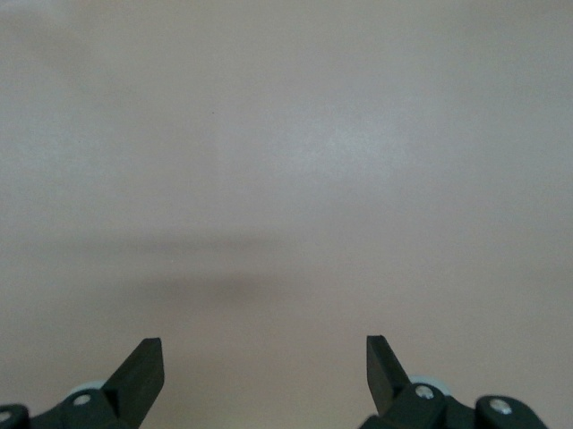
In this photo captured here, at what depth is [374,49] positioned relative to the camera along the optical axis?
1.940 feet

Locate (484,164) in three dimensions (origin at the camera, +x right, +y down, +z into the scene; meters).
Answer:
(0.349, -0.093, 0.612)

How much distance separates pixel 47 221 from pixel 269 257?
40.2cm

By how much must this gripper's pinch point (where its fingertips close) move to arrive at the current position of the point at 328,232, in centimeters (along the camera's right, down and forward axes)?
(8.2, -2.9, 46.1)

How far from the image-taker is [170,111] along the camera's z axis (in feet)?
1.97

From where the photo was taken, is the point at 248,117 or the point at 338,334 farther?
the point at 338,334

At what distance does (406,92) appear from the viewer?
0.60 m

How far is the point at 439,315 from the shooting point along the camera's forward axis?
64.0cm

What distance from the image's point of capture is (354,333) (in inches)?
25.34

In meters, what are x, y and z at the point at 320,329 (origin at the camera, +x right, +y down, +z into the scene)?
(0.060, 0.211, 0.644)

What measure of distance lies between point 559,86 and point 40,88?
35.39 inches

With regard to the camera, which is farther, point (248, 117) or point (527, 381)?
point (527, 381)

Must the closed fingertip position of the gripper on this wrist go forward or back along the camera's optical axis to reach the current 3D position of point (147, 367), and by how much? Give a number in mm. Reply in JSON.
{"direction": "back", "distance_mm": 28}

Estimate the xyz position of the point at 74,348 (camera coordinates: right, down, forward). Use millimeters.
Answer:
(-397, 246, 636)

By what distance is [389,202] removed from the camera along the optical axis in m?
0.62

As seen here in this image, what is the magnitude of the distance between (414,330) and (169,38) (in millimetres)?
679

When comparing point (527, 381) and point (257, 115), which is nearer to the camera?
point (257, 115)

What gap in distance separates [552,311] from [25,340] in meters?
0.98

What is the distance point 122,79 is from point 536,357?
91.0 cm

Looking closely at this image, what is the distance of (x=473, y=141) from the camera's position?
1.993ft

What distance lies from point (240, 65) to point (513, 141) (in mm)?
497

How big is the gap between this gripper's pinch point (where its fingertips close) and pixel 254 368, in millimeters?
540

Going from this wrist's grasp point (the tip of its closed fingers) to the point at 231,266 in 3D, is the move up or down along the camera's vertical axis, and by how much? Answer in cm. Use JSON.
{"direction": "down", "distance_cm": 3.3}

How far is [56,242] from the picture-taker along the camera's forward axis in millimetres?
620

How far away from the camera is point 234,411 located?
2.152 ft
